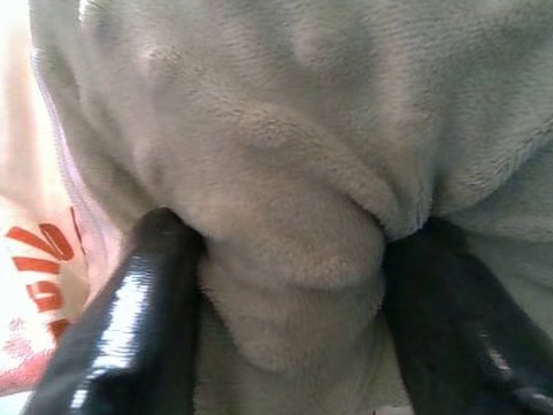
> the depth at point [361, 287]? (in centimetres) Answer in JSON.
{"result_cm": 7.8}
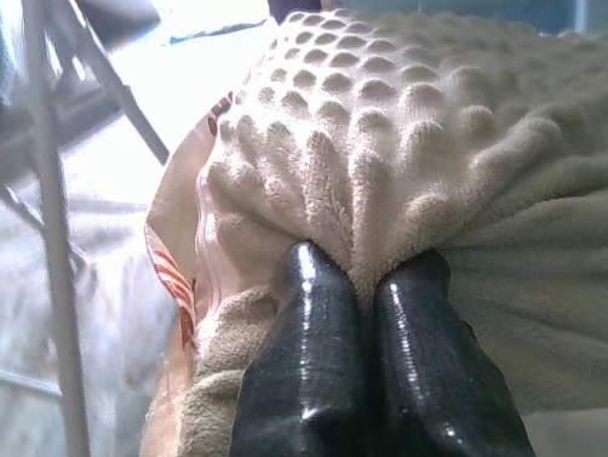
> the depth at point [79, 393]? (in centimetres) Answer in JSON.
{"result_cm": 48.8}
